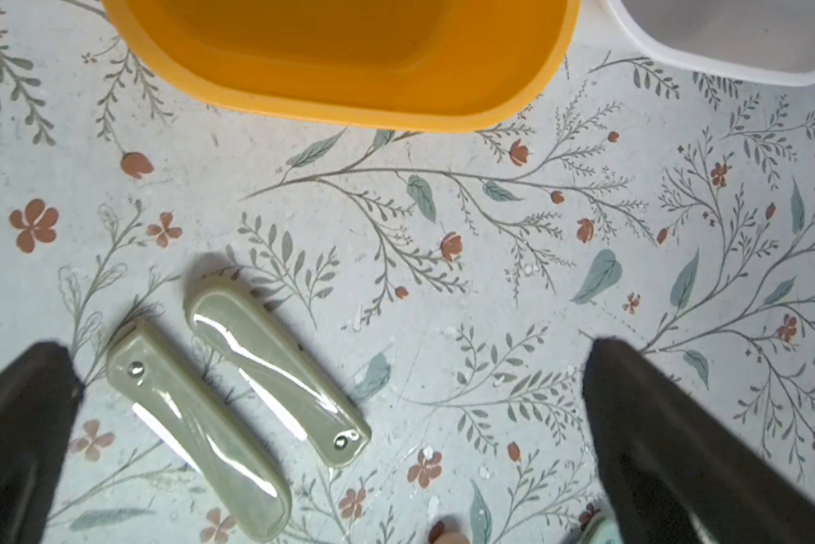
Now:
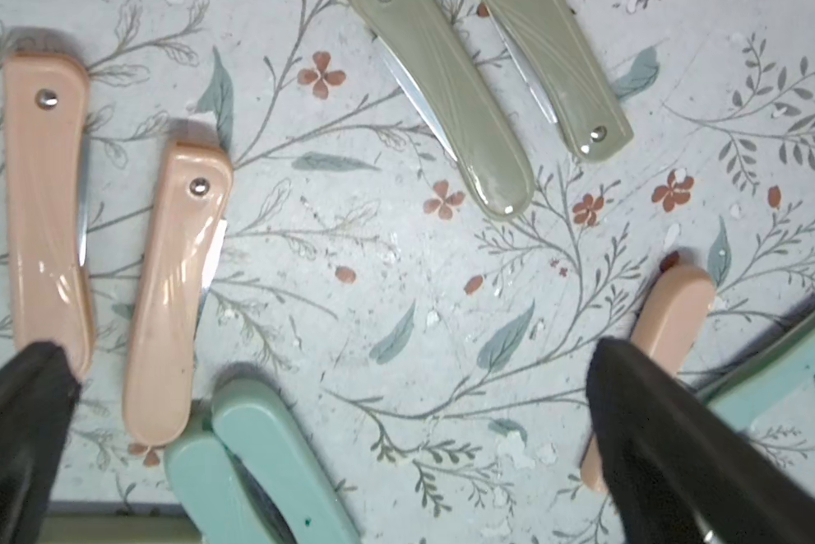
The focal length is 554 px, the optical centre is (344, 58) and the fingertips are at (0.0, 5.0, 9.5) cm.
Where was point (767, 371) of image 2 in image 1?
out of view
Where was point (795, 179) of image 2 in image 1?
[528, 433]
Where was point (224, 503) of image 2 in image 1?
out of view
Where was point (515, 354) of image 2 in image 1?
out of view
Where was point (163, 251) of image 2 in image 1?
out of view
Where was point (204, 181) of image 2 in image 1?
out of view
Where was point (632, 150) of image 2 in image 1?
[380, 441]
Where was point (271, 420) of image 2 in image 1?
out of view
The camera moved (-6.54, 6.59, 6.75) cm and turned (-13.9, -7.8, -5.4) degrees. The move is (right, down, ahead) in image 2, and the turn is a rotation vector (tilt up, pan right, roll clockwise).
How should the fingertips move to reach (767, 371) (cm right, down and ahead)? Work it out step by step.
In image 1: out of view, so can't triangulate
Depth by eye ≈ 23.6 cm
Right of the camera ≈ 18.2 cm
Down from the camera ≈ 12.5 cm
Offset = (right, down, depth) − fingertips = (18.2, 12.5, 23.6) − (0.0, 5.0, 9.5) = (18.2, 7.5, 14.1) cm
Would closing now pinch that exact spot? no
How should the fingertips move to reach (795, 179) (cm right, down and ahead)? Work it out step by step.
In image 1: (528, 433)
Lens distortion: small
Without the rotation = (528, 433) rotated by (13.9, 7.8, 5.4) degrees = (559, 291)
Shift in x = 559 − 795 = -236 px
Pixels from centre = 559 − 344 = 215 px
Depth = (focal length × move right − pixels from centre × move ahead) ÷ shift = (554 × (-6.54) − 215 × 6.75) ÷ (-236) = (-3623.16 − 1451.25) ÷ (-236) = -5074.41 ÷ (-236) = 21.5 cm
Right of the camera ≈ 17.7 cm
Down from the camera ≈ 4.4 cm
Offset = (right, down, depth) − fingertips = (17.7, 4.4, 21.5) − (0.0, 5.0, 9.5) = (17.7, -0.6, 12.0) cm
Would closing now pinch that exact spot? no
